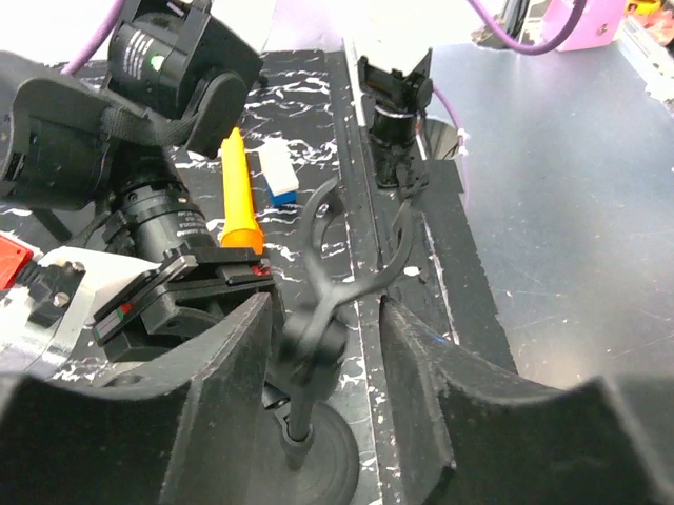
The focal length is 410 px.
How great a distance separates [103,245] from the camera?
0.771 ft

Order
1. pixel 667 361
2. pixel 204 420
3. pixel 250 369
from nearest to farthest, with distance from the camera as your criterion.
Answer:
pixel 204 420, pixel 250 369, pixel 667 361

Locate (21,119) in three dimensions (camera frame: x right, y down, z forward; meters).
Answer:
(-0.137, -0.061, 0.181)

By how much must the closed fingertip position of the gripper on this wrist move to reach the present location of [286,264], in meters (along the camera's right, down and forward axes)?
(-0.048, -0.008, 0.344)

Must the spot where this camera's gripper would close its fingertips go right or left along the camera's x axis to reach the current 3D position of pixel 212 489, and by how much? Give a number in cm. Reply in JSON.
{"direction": "left", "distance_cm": 1.9}

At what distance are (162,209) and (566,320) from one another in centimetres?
43.1

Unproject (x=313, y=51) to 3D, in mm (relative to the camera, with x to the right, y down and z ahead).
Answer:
(-29, -372, 744)

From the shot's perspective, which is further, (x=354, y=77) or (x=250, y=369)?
(x=354, y=77)

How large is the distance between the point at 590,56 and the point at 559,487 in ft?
3.03

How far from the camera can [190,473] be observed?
63 mm

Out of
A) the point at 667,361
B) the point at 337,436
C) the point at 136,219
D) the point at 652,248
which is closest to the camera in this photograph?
the point at 136,219

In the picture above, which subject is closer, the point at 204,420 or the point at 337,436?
the point at 204,420

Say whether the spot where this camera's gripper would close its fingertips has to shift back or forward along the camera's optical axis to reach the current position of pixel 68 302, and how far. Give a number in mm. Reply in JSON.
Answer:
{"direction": "forward", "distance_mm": 20}

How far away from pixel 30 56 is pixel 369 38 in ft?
2.17

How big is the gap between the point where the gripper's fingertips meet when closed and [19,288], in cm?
12.0

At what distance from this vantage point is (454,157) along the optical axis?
59.5 cm

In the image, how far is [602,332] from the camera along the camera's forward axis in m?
0.45

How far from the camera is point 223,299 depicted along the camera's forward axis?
23.4 centimetres

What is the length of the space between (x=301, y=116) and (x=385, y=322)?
58.3 centimetres

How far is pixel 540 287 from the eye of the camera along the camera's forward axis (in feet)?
1.56

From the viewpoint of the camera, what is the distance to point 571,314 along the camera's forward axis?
18.04 inches

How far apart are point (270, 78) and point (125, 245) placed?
0.56 metres

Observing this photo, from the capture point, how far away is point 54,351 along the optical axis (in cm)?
16.4

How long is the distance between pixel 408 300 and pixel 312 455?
194mm

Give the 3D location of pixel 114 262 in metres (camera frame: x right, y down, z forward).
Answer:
(-0.102, 0.003, 0.195)

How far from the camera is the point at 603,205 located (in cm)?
54.7
